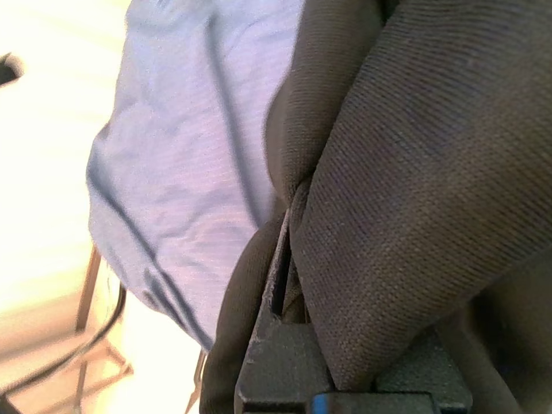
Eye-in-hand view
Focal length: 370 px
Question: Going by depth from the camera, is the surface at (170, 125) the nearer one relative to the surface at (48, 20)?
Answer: yes

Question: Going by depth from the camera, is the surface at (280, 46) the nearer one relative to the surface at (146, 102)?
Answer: yes

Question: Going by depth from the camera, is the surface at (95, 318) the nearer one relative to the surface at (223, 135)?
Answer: no

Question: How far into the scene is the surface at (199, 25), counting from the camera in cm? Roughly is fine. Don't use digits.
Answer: thirty-nine centimetres

